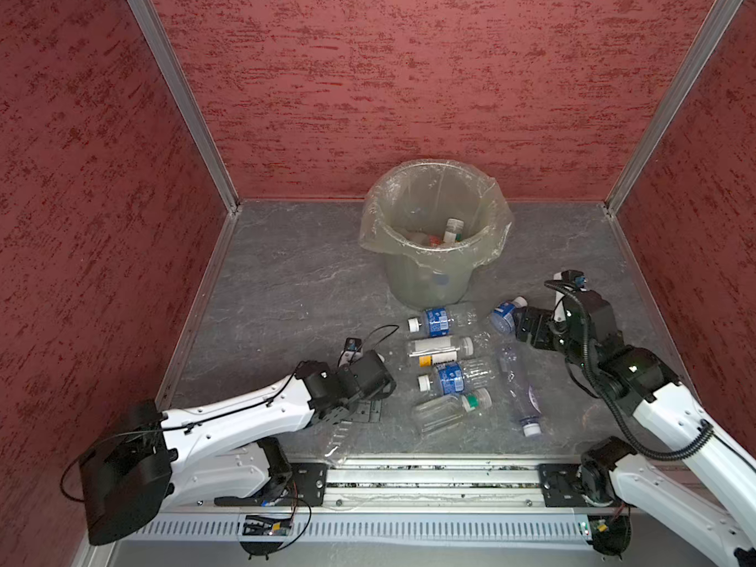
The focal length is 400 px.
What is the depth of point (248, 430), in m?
0.497
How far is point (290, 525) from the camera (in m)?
0.731
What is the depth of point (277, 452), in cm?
67.5
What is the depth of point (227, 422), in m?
0.479
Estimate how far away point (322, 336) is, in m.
0.953
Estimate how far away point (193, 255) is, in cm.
107.2
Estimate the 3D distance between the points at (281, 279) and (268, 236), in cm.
16.9
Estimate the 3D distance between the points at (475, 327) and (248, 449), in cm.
52.9
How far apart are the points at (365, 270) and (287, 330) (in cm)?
25.1
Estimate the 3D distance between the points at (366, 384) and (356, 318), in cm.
36.8
